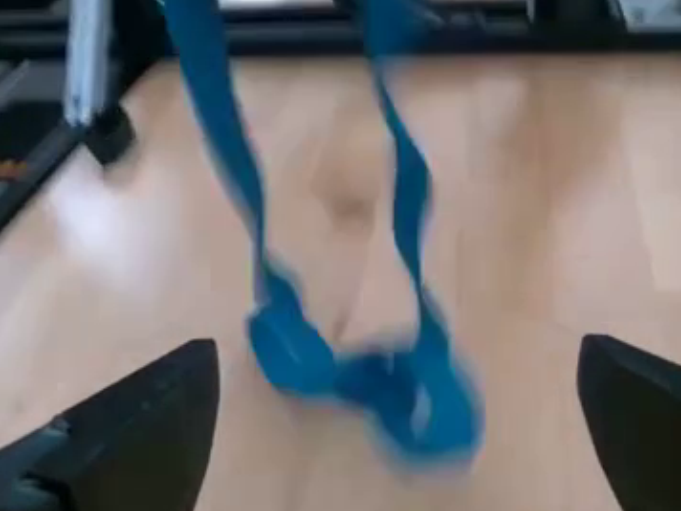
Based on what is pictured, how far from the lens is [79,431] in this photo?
0.070 meters

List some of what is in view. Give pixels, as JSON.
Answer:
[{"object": "band", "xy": [362, 374]}]

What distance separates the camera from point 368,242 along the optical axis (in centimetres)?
34.3

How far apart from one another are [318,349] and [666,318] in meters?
0.158

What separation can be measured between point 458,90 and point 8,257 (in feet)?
1.058

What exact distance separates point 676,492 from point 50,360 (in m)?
0.292

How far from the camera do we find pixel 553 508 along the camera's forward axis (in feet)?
0.728

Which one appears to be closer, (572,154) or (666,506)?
(666,506)

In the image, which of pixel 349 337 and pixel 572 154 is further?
pixel 572 154

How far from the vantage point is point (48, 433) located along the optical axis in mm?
70

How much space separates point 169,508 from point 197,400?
0.016 metres

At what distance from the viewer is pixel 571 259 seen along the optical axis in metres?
0.315

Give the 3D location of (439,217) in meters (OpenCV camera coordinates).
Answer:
(0.055, -0.021, 0.352)

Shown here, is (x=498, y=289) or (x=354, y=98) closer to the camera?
(x=498, y=289)

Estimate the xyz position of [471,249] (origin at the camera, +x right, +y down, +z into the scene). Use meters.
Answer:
(0.069, -0.003, 0.328)

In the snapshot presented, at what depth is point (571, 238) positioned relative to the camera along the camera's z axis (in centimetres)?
32.6

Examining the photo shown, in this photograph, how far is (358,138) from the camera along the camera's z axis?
423 millimetres

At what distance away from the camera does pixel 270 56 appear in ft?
1.775
